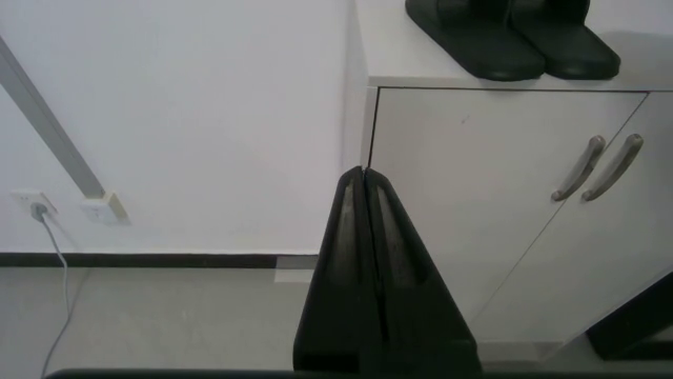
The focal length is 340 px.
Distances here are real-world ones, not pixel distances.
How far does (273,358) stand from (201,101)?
0.622 meters

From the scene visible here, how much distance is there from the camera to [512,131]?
32.6cm

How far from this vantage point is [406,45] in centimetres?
31.7

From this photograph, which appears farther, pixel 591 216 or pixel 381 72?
pixel 591 216

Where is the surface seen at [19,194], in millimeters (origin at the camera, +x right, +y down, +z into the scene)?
(-707, -1, 765)

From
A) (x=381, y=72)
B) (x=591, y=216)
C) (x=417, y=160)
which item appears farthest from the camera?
(x=591, y=216)

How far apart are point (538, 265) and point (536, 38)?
1.146 ft

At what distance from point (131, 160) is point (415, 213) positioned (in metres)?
0.598

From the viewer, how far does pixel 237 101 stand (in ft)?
2.014

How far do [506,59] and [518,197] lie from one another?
0.593 feet

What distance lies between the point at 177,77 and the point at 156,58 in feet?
0.133

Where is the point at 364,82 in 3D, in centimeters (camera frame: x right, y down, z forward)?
(2.5, -9.7, 29.8)

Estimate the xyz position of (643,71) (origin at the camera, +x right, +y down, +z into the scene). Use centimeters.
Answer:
(27.9, -11.2, 30.8)

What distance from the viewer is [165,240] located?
90.1cm

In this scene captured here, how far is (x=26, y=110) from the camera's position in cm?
59.7

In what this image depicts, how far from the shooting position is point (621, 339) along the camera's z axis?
2.635 ft

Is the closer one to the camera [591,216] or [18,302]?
[591,216]

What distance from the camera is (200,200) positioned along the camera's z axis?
79.5 centimetres

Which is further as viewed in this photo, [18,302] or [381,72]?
[18,302]

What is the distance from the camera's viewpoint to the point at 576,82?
0.959 ft

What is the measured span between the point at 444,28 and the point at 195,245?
82.0 centimetres

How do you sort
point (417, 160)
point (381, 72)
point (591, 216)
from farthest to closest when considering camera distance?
point (591, 216)
point (417, 160)
point (381, 72)

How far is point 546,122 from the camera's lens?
32.1cm
